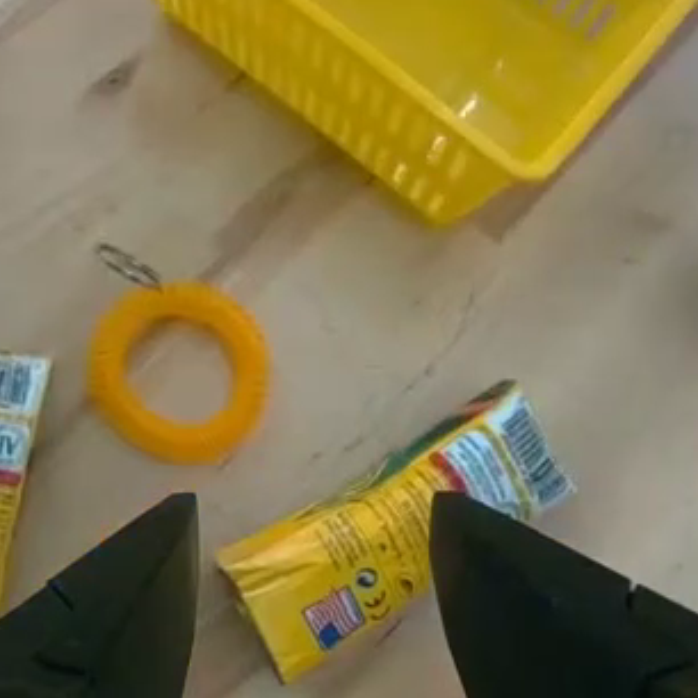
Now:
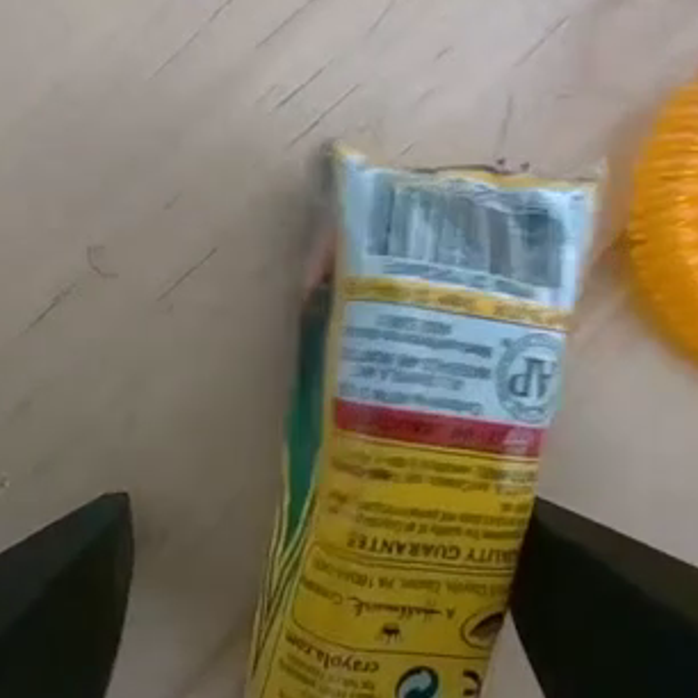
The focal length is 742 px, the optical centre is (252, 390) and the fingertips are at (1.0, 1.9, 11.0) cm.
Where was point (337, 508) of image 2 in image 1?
out of view
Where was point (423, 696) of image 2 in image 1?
out of view
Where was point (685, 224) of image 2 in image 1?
[108, 375]
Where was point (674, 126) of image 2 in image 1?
[103, 331]
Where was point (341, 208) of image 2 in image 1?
out of view
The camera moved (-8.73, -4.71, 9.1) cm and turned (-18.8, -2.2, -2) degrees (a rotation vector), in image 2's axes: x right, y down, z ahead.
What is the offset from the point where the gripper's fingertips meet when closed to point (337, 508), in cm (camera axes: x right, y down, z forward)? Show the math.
Match in image 1: out of view, so can't triangulate
Depth by eye ≈ 8.7 cm
Right of the camera = (x - centre x) × depth / focal length = (337 - 252) × 8.7 / 742 = 1.0 cm
Down from the camera = (y - centre y) × depth / focal length = (508 - 390) × 8.7 / 742 = 1.4 cm
From the fingertips = (right, down, depth) - fingertips = (1.0, 1.4, 8.7) - (1.0, 1.9, 11.0) = (0.0, -0.5, -2.3) cm
Is that point where the fingertips would close? maybe
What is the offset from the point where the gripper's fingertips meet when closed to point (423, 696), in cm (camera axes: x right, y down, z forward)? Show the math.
Match in image 1: out of view, so can't triangulate
Depth by eye ≈ 9.0 cm
Right of the camera = (x - centre x) × depth / focal length = (423 - 252) × 9.0 / 742 = 2.1 cm
Down from the camera = (y - centre y) × depth / focal length = (696 - 390) × 9.0 / 742 = 3.7 cm
From the fingertips = (right, down, depth) - fingertips = (2.1, 3.7, 9.0) - (1.0, 1.9, 11.0) = (1.1, 1.8, -2.0) cm
Is that point where the fingertips would close? maybe
